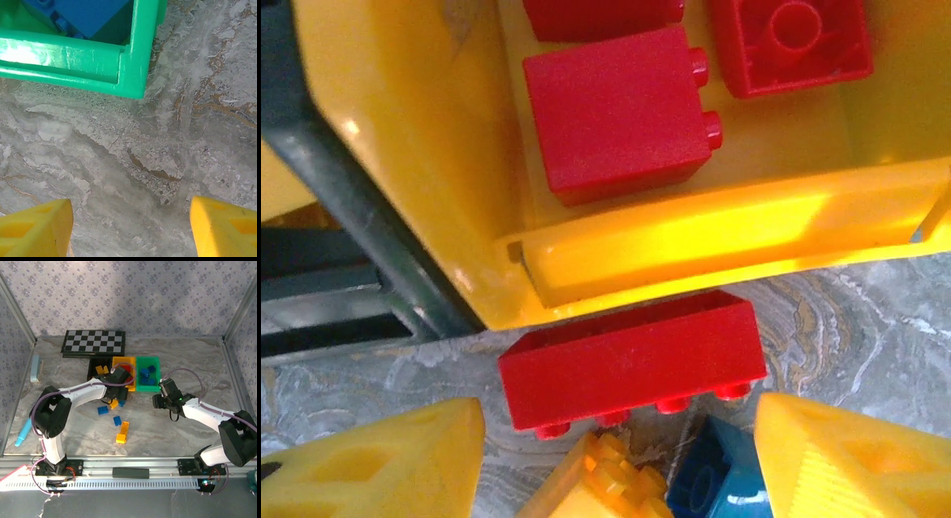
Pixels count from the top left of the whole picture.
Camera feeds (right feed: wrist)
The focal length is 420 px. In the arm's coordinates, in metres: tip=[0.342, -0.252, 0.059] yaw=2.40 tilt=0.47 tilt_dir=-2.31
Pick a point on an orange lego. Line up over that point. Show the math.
Orange lego: pixel (596, 485)
Spot straight below the gripper: (616, 406)
Gap right in the image ~ -0.006 m
Gap up in the image ~ -0.022 m
Image right, in the arm's axes = (cos(yaw), sin(yaw)) = (cos(2.40), sin(2.40)) = (-0.737, 0.675)
Image up, in the arm's axes = (-sin(yaw), cos(yaw)) = (-0.675, -0.737)
Move = gap right * image right + gap up * image up = -0.006 * (-0.737, 0.675) + (-0.022) * (-0.675, -0.737) = (0.019, 0.012) m
New position = tip + move = (0.342, -0.252) + (0.019, 0.012) = (0.361, -0.240) m
Distance to move = sqrt(0.019**2 + 0.012**2) = 0.022 m
Lined up to begin with (within 0.02 m)? 0.022 >= 0.02, so no
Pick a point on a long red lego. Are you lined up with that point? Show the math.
Long red lego: pixel (633, 362)
Spot straight below the gripper: (616, 406)
Gap right in the image ~ 0.003 m
Gap up in the image ~ 0.011 m
Image right, in the arm's axes = (cos(yaw), sin(yaw)) = (cos(2.40), sin(2.40)) = (-0.737, 0.675)
Image up, in the arm's axes = (-sin(yaw), cos(yaw)) = (-0.675, -0.737)
Move = gap right * image right + gap up * image up = 0.003 * (-0.737, 0.675) + 0.011 * (-0.675, -0.737) = (-0.010, -0.006) m
New position = tip + move = (0.342, -0.252) + (-0.010, -0.006) = (0.332, -0.258) m
Distance to move = sqrt((-0.010)**2 + (-0.006)**2) = 0.012 m
Lined up (within 0.02 m)? 0.012 < 0.02, so yes
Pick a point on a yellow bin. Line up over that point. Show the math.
Yellow bin: pixel (423, 130)
Spot straight below the gripper: (616, 406)
Gap right in the image ~ -0.029 m
Gap up in the image ~ 0.054 m
Image right, in the arm's axes = (cos(yaw), sin(yaw)) = (cos(2.40), sin(2.40)) = (-0.737, 0.675)
Image up, in the arm's axes = (-sin(yaw), cos(yaw)) = (-0.675, -0.737)
Move = gap right * image right + gap up * image up = -0.029 * (-0.737, 0.675) + 0.054 * (-0.675, -0.737) = (-0.015, -0.059) m
New position = tip + move = (0.342, -0.252) + (-0.015, -0.059) = (0.327, -0.311) m
Distance to move = sqrt((-0.015)**2 + (-0.059)**2) = 0.061 m
Lined up to begin with (within 0.02 m)? 0.061 >= 0.02, so no
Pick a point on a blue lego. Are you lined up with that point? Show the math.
Blue lego: pixel (719, 485)
Spot straight below the gripper: (616, 406)
Gap right in the image ~ 0.025 m
Gap up in the image ~ -0.022 m
Image right, in the arm's axes = (cos(yaw), sin(yaw)) = (cos(2.40), sin(2.40)) = (-0.737, 0.675)
Image up, in the arm's axes = (-sin(yaw), cos(yaw)) = (-0.675, -0.737)
Move = gap right * image right + gap up * image up = 0.025 * (-0.737, 0.675) + (-0.022) * (-0.675, -0.737) = (-0.004, 0.033) m
New position = tip + move = (0.342, -0.252) + (-0.004, 0.033) = (0.338, -0.219) m
Distance to move = sqrt((-0.004)**2 + 0.033**2) = 0.033 m
Lined up (within 0.02 m)? 0.033 >= 0.02, so no
